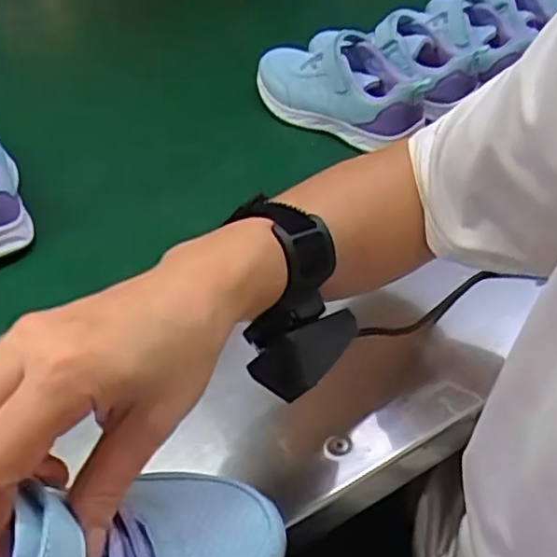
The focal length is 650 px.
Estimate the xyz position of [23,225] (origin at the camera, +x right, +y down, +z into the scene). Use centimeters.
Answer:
(-22.1, -4.6, 58.4)

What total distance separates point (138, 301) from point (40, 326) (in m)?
0.036

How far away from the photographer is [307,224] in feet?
1.096

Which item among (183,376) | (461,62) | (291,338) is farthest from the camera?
(461,62)

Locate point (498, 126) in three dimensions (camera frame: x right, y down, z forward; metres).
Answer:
(0.109, -0.075, 0.322)

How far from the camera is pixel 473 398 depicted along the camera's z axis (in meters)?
0.426

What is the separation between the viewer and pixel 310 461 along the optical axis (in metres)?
0.403

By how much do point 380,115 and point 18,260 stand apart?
0.363m

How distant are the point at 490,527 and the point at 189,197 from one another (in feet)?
1.415

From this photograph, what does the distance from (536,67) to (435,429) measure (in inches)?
8.92

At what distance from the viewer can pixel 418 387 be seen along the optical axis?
438mm

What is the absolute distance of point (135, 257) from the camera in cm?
65.6

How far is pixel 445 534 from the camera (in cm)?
45.8

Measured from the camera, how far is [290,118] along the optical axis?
2.360ft

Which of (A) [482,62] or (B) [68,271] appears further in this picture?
(A) [482,62]

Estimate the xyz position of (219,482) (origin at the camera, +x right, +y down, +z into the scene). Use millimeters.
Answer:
(-27, 96, 305)

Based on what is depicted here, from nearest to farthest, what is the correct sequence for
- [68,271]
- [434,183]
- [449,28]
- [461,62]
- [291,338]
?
[291,338] → [434,183] → [68,271] → [461,62] → [449,28]

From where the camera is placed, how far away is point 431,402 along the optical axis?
42.9 cm

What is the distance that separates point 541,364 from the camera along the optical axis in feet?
1.014

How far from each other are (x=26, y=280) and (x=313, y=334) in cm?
34.7

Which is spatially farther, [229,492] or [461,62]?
[461,62]

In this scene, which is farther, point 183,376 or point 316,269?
point 316,269

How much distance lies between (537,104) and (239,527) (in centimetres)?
23.5
